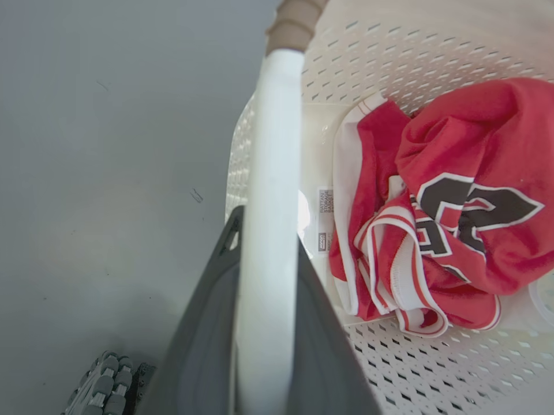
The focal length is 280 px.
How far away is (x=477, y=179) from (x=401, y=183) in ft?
0.14

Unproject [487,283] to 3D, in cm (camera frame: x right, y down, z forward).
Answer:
(13.1, 4.7, 18.7)

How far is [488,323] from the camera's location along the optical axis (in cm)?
22.3

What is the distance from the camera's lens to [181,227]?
0.24 metres

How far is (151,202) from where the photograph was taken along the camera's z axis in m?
0.22

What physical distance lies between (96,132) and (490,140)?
0.838ft

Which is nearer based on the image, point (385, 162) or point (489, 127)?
point (489, 127)

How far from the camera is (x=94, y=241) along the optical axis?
0.690 ft

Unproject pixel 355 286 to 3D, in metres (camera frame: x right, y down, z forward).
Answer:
(0.058, 0.059, 0.219)

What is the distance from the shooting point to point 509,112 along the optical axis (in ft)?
0.48

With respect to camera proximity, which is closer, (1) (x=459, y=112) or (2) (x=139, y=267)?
(1) (x=459, y=112)

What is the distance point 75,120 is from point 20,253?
110mm

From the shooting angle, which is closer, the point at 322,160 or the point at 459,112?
the point at 459,112

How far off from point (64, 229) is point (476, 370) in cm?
30.9

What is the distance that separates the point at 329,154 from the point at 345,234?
6.4cm

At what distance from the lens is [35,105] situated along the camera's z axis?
0.19 metres

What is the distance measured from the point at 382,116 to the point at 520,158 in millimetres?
89

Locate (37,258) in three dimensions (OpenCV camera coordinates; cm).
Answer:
(-18.4, 4.0, 19.8)

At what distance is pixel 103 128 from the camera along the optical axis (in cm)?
20.4

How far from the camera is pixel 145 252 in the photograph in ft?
0.74

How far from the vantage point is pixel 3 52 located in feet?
0.60
